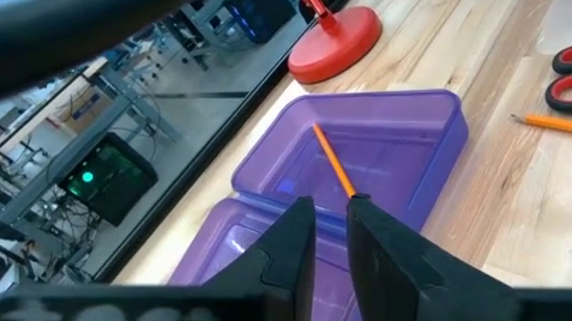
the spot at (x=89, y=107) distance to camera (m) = 3.03
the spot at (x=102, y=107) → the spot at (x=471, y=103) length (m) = 3.20
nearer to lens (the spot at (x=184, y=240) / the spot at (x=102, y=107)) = spot at (x=184, y=240)
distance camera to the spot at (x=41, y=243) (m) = 2.79
